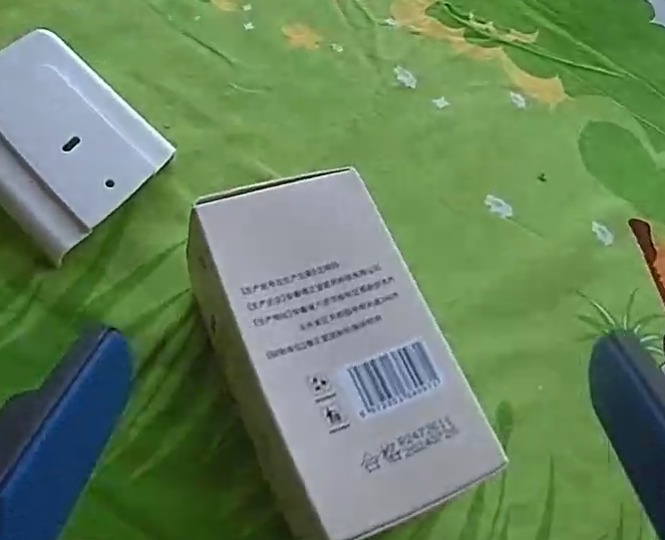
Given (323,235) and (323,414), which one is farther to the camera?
(323,235)

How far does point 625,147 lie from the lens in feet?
0.930

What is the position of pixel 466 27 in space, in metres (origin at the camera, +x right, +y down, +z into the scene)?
(0.071, -0.128, 0.302)

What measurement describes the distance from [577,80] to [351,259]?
210 mm

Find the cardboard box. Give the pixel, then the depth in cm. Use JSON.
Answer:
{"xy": [338, 355], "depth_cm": 15.0}

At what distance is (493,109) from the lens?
27.4 cm

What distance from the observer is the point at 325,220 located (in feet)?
0.547

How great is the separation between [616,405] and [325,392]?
2.67 inches

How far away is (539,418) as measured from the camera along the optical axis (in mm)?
207

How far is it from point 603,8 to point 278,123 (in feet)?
0.737

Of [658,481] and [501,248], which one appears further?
[501,248]

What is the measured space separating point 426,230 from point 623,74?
17.4cm

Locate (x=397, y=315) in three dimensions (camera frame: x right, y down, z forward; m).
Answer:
(0.016, 0.012, 0.157)

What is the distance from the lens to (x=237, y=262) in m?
0.155

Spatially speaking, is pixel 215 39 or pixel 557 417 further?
pixel 215 39

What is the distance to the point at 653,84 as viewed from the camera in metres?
0.307

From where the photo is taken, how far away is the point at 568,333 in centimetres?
22.7

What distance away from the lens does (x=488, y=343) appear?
0.218 metres
